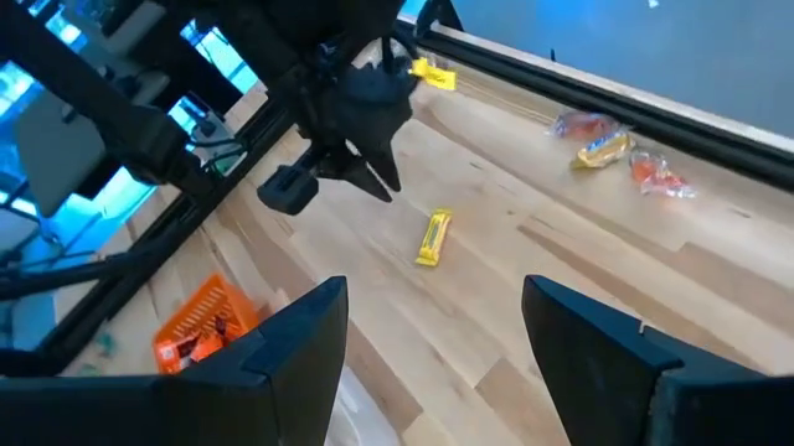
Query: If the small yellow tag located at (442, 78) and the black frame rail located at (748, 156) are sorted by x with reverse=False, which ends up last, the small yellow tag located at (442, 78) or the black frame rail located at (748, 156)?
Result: the black frame rail
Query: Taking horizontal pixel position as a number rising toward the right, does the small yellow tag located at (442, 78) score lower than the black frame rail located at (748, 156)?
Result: yes
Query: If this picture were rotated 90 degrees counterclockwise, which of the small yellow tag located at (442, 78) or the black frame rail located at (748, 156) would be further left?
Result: the small yellow tag
